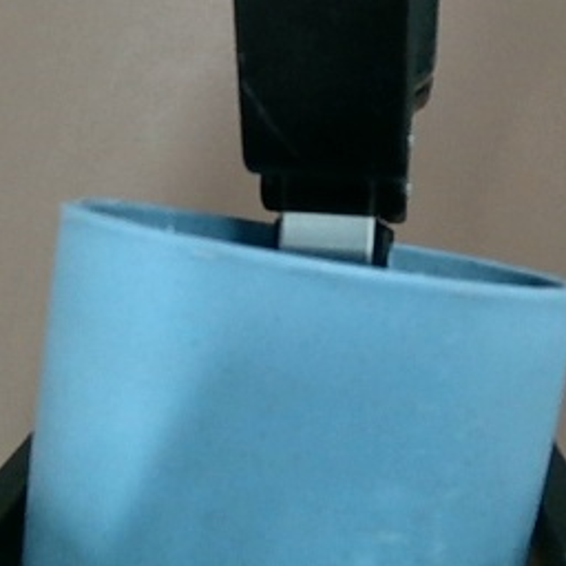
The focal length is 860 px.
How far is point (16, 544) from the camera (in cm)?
12.6
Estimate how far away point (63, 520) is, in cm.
10.6
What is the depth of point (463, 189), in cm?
66.6
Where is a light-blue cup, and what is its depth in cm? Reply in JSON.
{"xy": [288, 447], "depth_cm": 9.5}
